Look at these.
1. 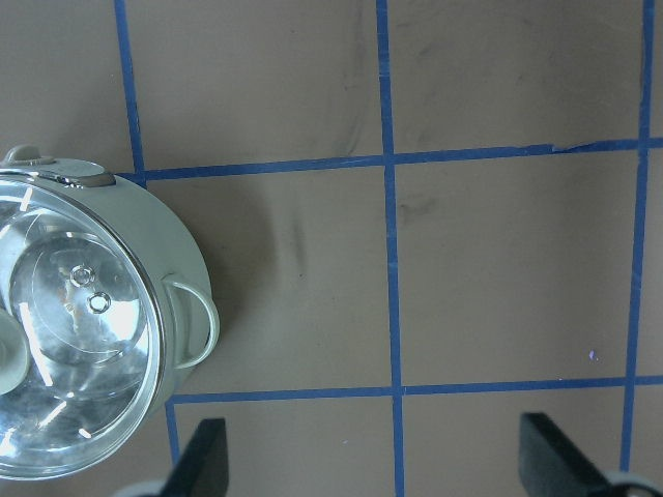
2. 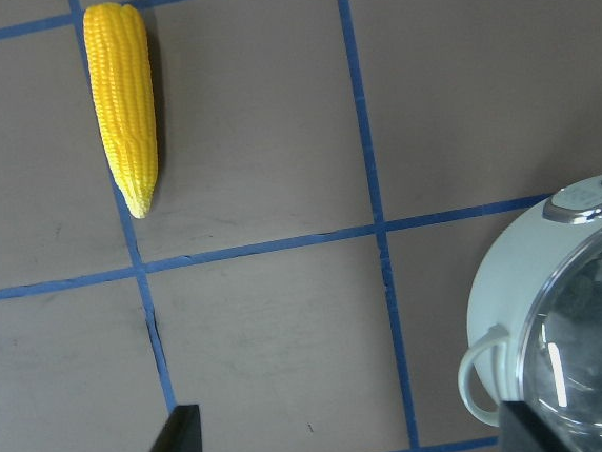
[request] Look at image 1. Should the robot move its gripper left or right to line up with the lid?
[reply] left
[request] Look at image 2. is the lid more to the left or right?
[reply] right
